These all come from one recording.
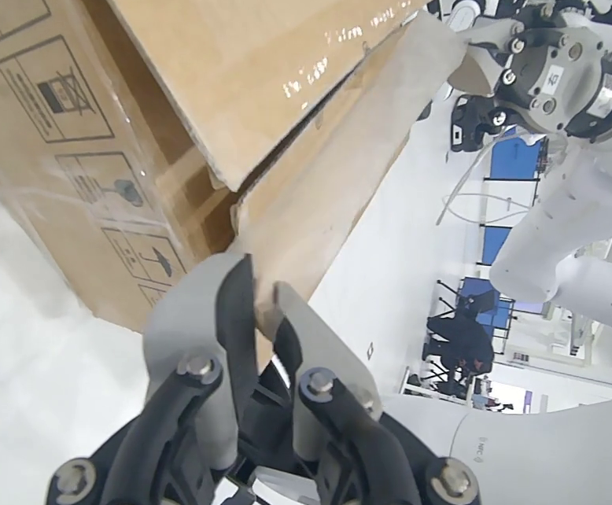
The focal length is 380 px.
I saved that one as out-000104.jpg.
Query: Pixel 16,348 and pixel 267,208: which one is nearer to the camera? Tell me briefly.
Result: Pixel 267,208 is the nearer one.
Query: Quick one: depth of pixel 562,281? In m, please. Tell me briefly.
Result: I'd estimate 0.601 m.
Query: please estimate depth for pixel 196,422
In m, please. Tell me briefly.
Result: Around 0.080 m.
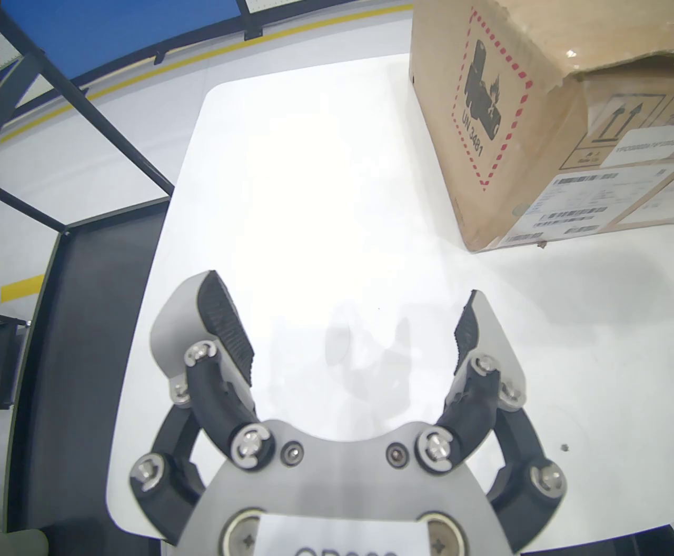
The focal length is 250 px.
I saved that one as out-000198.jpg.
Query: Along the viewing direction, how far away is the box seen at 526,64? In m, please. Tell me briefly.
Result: That's 0.120 m.
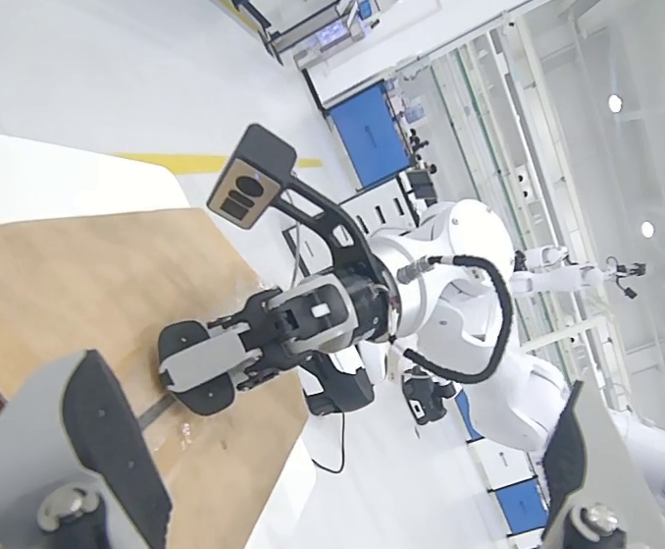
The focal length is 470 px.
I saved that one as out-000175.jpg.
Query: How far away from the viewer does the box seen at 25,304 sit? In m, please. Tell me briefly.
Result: Estimated at 0.218 m.
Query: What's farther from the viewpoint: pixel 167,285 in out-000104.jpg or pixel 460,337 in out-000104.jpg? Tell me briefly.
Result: Pixel 460,337 in out-000104.jpg.
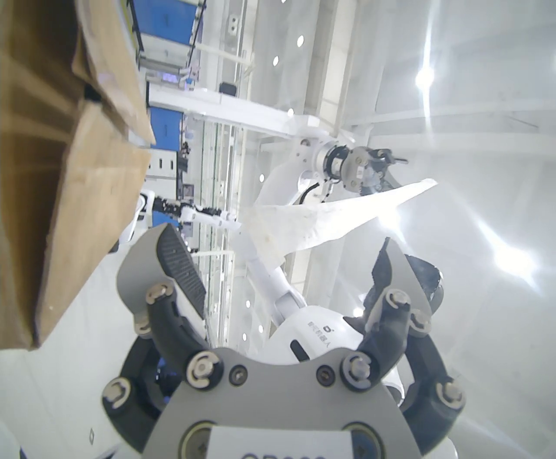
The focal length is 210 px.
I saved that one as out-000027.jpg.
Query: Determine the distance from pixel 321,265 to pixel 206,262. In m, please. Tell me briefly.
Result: It comes to 3.859 m.
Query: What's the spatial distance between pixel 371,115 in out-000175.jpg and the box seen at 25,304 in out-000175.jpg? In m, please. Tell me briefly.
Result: Roughly 6.472 m.
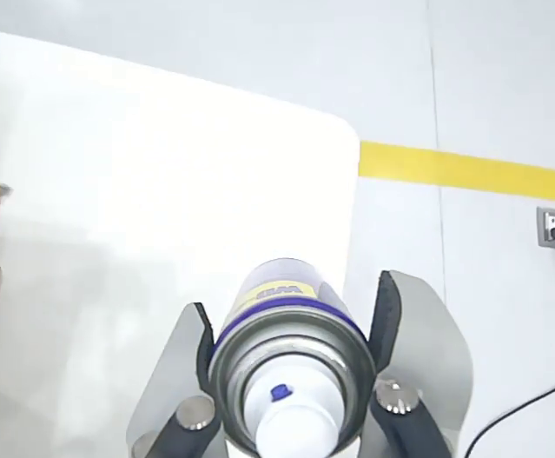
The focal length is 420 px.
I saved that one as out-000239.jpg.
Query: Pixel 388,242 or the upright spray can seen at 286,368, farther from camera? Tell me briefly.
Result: Pixel 388,242 is the more distant one.
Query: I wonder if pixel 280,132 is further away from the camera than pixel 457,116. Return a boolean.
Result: False
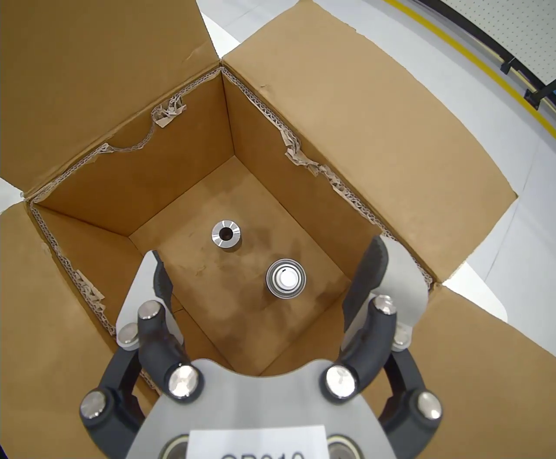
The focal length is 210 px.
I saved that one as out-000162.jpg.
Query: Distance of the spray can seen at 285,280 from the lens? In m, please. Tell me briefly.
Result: Its depth is about 0.221 m.
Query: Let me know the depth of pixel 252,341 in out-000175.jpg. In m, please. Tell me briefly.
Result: 0.270 m.
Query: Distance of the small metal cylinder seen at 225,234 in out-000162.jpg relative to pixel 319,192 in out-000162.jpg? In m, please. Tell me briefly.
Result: Estimated: 0.145 m.
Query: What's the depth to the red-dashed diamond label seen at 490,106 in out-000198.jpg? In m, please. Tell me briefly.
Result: I'd estimate 0.163 m.
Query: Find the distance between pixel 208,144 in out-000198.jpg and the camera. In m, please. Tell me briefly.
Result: The depth is 0.362 m.
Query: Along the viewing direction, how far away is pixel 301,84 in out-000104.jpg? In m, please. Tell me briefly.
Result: Close to 0.163 m.
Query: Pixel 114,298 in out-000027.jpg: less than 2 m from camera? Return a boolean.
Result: False
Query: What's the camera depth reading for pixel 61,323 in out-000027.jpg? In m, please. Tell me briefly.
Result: Around 1.544 m.
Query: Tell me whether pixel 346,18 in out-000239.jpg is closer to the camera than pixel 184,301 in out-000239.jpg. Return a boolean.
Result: False
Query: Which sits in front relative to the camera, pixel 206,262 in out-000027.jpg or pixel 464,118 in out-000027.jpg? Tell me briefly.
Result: Pixel 464,118 in out-000027.jpg is nearer the lens.
